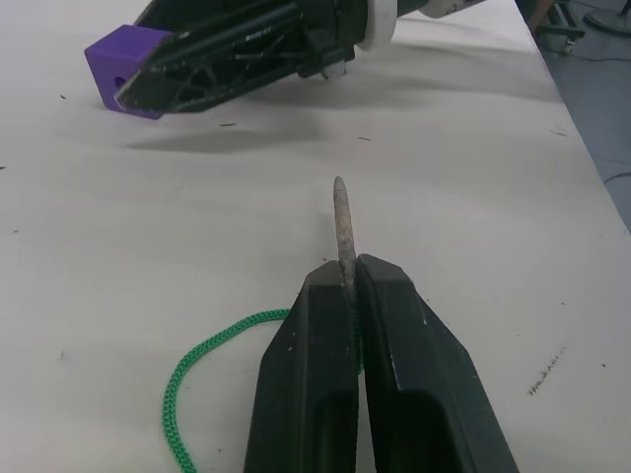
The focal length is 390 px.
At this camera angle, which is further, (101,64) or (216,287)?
(101,64)

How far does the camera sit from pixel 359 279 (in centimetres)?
8.7

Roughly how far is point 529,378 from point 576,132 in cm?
14.5

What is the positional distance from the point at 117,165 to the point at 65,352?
0.267 feet

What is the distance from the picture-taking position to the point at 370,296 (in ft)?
0.252

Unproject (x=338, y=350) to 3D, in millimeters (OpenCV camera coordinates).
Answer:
(4, 19, 64)

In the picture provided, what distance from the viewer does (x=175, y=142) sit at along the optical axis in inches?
6.57

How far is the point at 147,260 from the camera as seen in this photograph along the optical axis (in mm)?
124

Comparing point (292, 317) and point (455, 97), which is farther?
point (455, 97)

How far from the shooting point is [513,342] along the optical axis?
4.38 inches

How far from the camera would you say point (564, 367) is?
0.106 metres

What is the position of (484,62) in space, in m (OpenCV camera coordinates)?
(0.106, -0.108, 0.240)

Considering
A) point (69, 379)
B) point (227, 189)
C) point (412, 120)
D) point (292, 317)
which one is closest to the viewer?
point (292, 317)

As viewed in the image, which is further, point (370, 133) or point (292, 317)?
point (370, 133)

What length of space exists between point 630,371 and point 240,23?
167mm

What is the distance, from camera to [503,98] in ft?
0.693

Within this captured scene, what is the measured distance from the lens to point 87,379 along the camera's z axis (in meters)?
0.098

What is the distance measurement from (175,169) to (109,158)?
1.19 inches

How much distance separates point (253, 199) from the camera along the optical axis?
0.145 m

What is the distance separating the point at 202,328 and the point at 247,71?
0.340 ft

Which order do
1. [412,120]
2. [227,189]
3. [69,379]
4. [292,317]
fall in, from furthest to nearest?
[412,120]
[227,189]
[69,379]
[292,317]

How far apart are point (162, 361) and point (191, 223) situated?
0.050m

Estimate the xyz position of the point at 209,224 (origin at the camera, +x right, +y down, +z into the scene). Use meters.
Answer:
(-0.037, -0.004, 0.136)
